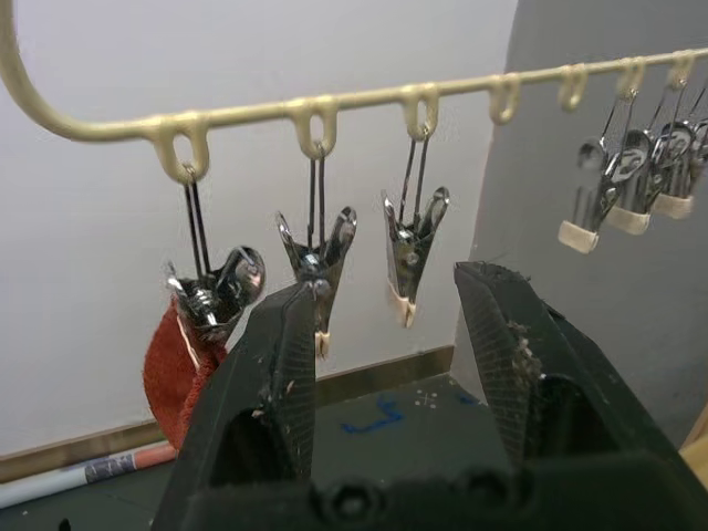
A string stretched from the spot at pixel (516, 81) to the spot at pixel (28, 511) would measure 105.8 cm.
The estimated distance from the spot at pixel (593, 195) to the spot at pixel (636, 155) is 2.4 cm.
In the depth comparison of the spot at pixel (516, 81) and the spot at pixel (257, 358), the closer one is the spot at pixel (257, 358).
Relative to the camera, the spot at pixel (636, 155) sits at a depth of 19.6 cm.
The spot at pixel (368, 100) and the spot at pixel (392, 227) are 5.6 cm apart.
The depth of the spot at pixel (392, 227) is 17.6 cm.
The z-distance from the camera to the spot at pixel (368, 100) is 13.5 cm.
